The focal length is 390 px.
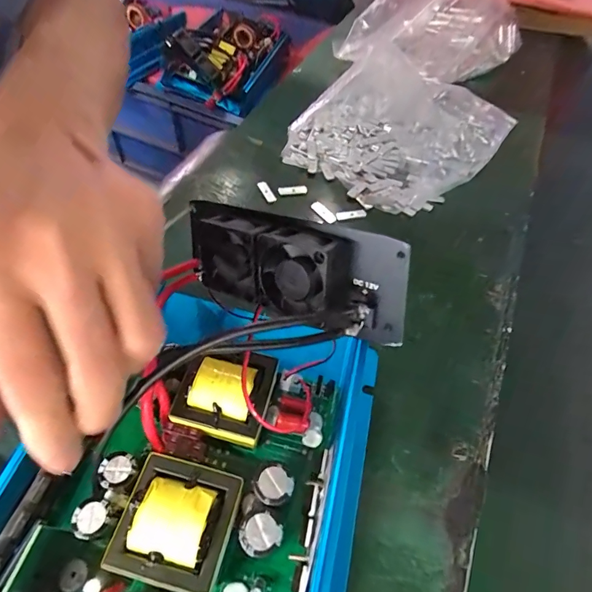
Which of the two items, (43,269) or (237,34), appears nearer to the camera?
(43,269)

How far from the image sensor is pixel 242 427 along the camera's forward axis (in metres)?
0.185

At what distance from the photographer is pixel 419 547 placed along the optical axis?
20.0cm

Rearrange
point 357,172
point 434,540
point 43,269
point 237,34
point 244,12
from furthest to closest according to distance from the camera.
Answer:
point 244,12
point 237,34
point 357,172
point 434,540
point 43,269

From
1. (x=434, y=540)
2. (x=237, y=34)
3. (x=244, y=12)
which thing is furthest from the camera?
(x=244, y=12)

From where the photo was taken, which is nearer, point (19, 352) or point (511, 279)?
point (19, 352)

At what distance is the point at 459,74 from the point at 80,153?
0.459 metres

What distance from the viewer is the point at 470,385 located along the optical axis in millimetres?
251

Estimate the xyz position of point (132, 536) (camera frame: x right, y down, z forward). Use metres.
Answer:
(-0.065, 0.095, 0.154)

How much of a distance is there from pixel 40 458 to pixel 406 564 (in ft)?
0.576

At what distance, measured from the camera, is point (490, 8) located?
1.496ft

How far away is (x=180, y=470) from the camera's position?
0.173 meters

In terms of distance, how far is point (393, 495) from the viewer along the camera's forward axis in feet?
0.696

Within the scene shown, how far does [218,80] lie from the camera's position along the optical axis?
0.606 m

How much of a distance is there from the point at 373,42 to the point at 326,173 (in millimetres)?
212

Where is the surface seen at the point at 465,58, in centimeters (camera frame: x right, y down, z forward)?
(19.9, -27.8, 45.7)

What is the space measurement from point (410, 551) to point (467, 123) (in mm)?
366

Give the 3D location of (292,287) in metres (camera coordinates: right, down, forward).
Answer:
(-0.002, -0.004, 0.191)

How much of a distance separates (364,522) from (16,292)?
0.627 ft

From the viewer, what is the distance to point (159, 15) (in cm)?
70.0

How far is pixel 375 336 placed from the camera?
19.4 cm

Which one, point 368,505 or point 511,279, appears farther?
point 511,279

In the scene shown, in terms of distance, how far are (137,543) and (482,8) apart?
599mm
